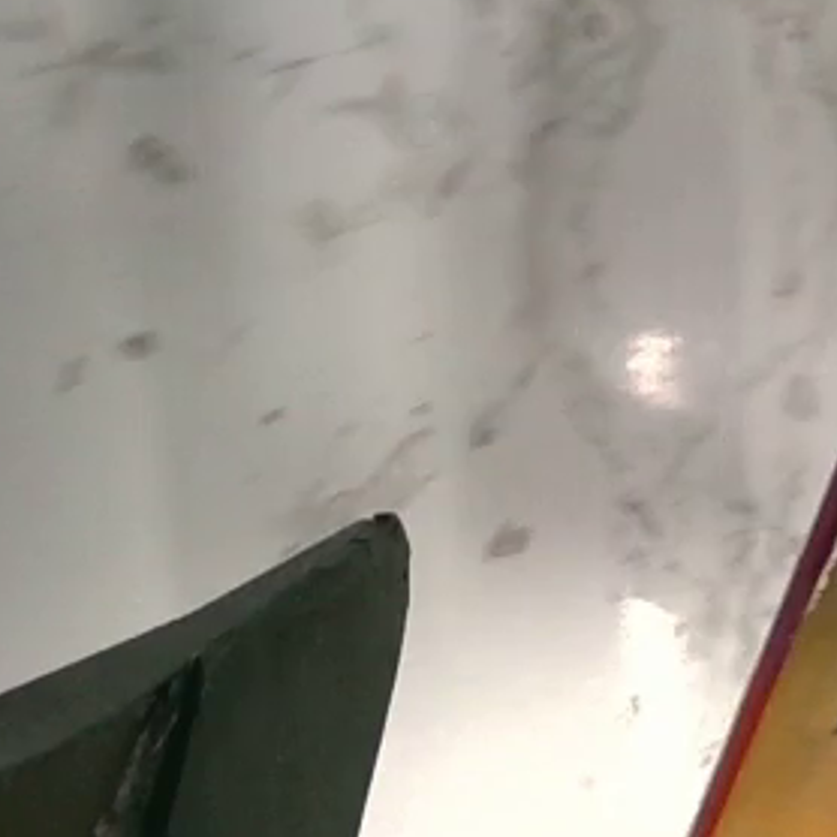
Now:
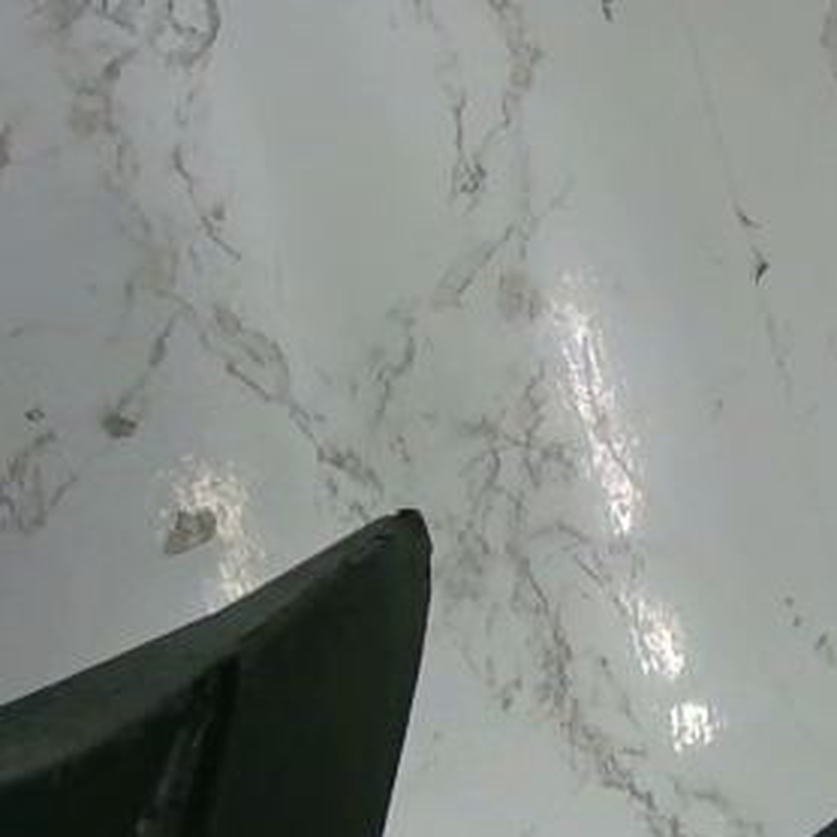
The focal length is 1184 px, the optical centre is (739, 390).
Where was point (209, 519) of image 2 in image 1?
[525, 535]
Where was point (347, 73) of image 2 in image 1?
[718, 171]
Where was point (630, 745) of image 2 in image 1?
hidden
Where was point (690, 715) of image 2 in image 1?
hidden
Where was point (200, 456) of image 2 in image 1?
[532, 477]
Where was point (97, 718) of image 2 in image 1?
on the gripper
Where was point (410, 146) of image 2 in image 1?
[750, 245]
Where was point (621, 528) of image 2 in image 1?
hidden
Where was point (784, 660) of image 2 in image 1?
out of view
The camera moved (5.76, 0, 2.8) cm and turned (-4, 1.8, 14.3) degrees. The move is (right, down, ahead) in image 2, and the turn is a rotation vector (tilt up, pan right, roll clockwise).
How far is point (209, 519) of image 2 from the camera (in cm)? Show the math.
In image 1: (525, 535)
Lens distortion: small
Corrected for the turn = (525, 535) rotated by (4, -1.8, -14.3) degrees = (521, 506)
Parallax in x = 521 - 209 = 312 px
Pixels from centre = 521 - 739 = -218 px
Depth = (focal length × move right - pixels from centre × move ahead) / parallax = (1184 × 5.76 - (-218) × 2.8) / 312 = (6819.84 - (-610.4)) / 312 = 7430.24 / 312 = 23.8 cm
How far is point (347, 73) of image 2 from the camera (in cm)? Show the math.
In image 1: (718, 171)
Lens distortion: small
Corrected for the turn = (718, 171) rotated by (4, -1.8, -14.3) degrees = (616, 102)
Parallax in x = 616 - 347 = 269 px
Pixels from centre = 616 - 739 = -123 px
Depth = (focal length × move right - pixels from centre × move ahead) / parallax = (1184 × 5.76 - (-123) × 2.8) / 269 = (6819.84 - (-344.4)) / 269 = 7164.24 / 269 = 26.6 cm
